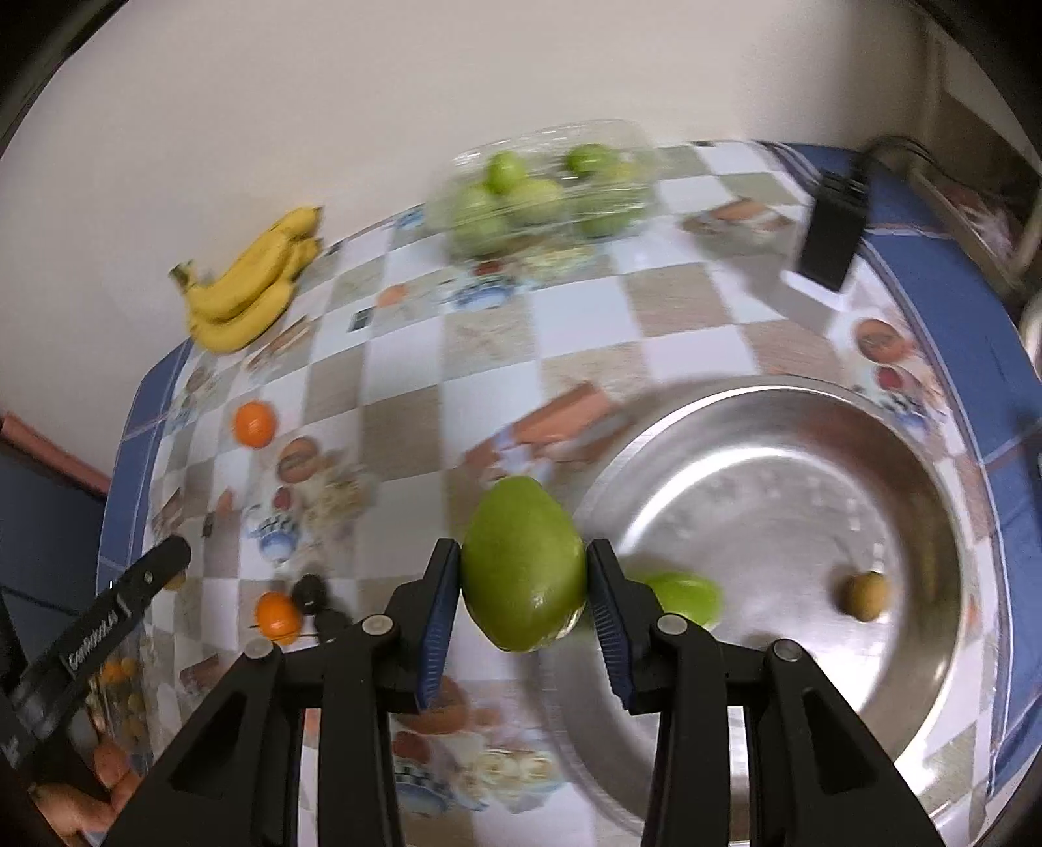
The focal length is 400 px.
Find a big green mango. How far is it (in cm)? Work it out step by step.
Position in the image: (525, 563)
Edges: (462, 563), (585, 563)
Apparent size = 585 − 462 = 123 px
Actual size ≈ 3.4 cm
Depth = focal length × actual size ÷ apparent size = 400 × 3.4 ÷ 123 = 11.1 cm
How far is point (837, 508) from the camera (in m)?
0.163
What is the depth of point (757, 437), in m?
0.184
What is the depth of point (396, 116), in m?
0.282
